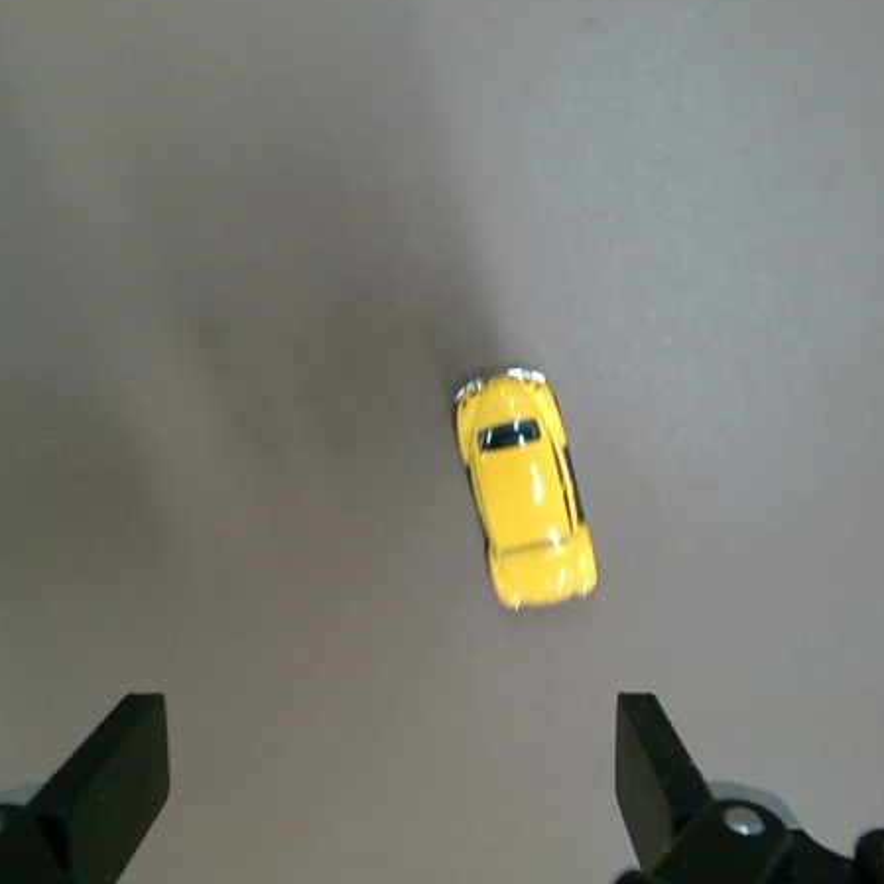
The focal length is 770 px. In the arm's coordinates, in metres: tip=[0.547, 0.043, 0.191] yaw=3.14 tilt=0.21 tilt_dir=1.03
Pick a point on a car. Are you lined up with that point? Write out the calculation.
Car: at (524, 491)
Spot straight below the gripper: (460, 457)
Error right in the image ≈ 0.028 m
Error up in the image ≈ -0.009 m
Image right, in the arm's axes = (cos(yaw), sin(yaw)) = (cos(3.14), sin(3.14)) = (-1.000, 0.002)
Image up, in the arm's axes = (-sin(yaw), cos(yaw)) = (-0.002, -1.000)
Move = error right × image right + error up × image up = 0.028 × (-1.000, 0.002) + (-0.009) × (-0.002, -1.000) = (-0.028, 0.009) m
Target = tip + move = (0.547, 0.043) + (-0.028, 0.009) = (0.519, 0.052) m
Distance to move = √((-0.028)² + 0.009²) = 0.029 m
Lined up (within 0.02 m)? 0.029 ≥ 0.02, so no
